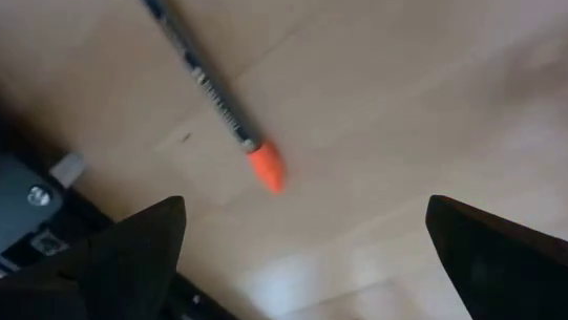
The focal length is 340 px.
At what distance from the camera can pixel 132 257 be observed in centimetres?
8.0

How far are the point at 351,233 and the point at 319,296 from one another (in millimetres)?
59

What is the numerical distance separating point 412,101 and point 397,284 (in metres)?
0.117

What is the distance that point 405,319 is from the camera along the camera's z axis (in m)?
0.220

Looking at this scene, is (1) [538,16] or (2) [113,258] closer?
(2) [113,258]

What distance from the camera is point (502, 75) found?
12.6 centimetres

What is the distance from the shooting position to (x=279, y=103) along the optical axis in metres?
0.141

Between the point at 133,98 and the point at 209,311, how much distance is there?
5.81 inches

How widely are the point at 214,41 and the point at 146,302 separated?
0.303ft

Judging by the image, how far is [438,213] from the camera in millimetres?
103

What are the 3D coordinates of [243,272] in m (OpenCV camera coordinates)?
(-0.025, 0.068, 0.207)

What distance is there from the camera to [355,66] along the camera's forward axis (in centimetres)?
12.9

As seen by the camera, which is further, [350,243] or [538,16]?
[350,243]

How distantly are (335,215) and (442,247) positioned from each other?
7.5cm

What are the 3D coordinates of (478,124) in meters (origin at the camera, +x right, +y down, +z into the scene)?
(0.078, -0.014, 0.138)

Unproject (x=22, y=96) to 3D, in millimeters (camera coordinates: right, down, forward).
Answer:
(-119, -29, 149)

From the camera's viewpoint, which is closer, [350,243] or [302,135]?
[302,135]

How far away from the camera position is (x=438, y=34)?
0.120 m

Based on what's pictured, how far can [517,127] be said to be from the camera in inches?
5.42

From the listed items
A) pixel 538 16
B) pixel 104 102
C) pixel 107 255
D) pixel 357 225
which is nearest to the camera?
pixel 107 255

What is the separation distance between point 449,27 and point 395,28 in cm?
1.8

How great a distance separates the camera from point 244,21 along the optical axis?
4.83 inches

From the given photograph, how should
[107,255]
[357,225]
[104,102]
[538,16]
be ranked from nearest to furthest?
1. [107,255]
2. [538,16]
3. [104,102]
4. [357,225]
